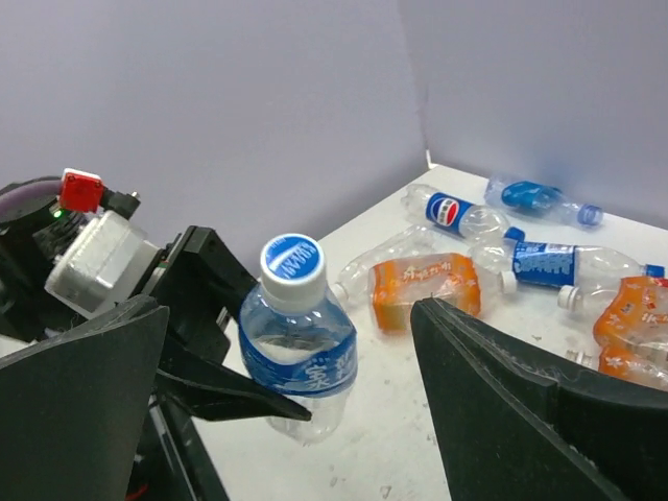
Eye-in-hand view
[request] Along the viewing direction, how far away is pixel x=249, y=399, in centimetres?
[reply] 27.3 centimetres
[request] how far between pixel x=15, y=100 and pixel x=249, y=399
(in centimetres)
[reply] 57.7 centimetres
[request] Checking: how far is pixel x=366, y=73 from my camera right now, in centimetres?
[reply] 88.6 centimetres
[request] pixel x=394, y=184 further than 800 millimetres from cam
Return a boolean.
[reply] true
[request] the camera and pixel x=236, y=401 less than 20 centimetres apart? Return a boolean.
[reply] false
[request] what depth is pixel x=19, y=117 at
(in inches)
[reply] 23.3 inches
